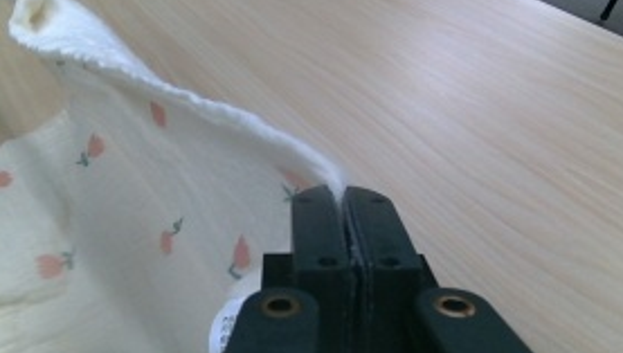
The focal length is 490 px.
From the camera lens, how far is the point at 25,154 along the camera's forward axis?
1.141ft

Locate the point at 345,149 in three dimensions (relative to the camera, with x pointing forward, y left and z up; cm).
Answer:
(34.5, -2.3, 1.9)

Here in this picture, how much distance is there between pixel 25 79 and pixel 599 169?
44.9cm

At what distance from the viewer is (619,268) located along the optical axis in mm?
278

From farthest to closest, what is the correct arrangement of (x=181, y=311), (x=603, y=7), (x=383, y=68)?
(x=603, y=7) → (x=383, y=68) → (x=181, y=311)

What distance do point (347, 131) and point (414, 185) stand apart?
0.07 metres

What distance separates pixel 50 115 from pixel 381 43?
27.9 cm

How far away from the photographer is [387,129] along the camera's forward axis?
0.36m

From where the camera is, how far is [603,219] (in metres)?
0.30

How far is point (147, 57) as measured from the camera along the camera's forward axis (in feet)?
1.40

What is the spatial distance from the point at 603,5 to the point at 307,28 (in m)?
1.69

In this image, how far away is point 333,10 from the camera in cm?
47.3

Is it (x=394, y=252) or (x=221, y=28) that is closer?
(x=394, y=252)

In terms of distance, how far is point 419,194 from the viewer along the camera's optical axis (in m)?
0.32

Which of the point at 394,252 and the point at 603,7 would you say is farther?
the point at 603,7

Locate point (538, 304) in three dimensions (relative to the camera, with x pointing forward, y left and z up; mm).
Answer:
(263, -122, -69)

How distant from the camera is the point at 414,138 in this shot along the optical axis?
0.35 meters

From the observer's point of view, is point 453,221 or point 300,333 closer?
point 300,333

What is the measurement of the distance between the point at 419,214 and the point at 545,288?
0.08 m

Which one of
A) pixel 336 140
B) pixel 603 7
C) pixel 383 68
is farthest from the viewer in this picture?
pixel 603 7

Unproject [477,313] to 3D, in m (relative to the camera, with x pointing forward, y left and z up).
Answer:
(0.067, -0.023, -0.019)

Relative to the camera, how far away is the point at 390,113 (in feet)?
1.21

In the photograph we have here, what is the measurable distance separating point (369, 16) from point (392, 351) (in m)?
0.43
